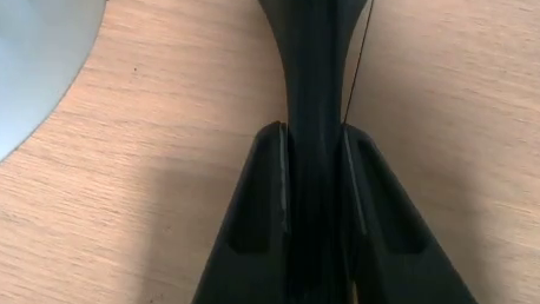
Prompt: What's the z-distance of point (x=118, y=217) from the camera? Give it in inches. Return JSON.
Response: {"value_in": 5.1}

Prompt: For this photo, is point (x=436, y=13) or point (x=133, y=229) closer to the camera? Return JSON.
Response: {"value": "point (x=133, y=229)"}

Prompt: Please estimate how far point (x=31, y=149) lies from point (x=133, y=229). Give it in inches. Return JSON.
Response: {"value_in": 1.9}

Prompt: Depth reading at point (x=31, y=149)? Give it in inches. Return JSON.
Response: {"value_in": 5.3}

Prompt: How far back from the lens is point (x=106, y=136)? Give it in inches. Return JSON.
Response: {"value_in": 5.4}

